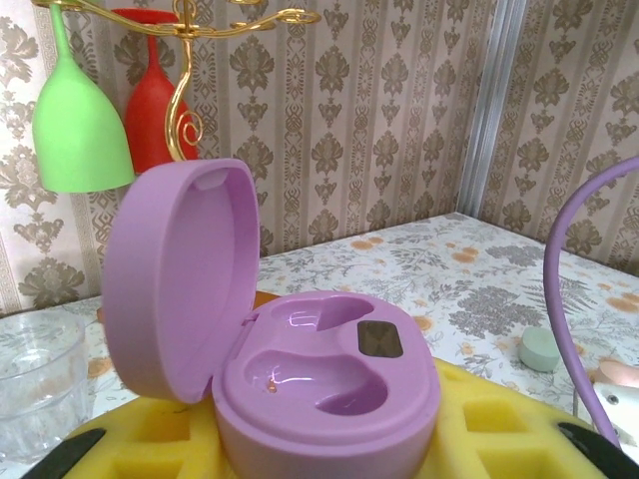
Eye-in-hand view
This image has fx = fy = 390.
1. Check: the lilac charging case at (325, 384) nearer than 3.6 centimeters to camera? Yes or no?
no
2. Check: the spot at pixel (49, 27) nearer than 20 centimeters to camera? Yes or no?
no
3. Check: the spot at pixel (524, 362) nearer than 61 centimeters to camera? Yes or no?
yes
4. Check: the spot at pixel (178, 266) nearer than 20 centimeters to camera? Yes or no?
yes
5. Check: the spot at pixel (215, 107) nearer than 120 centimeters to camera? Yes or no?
yes
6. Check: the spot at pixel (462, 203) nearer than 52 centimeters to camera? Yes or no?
no
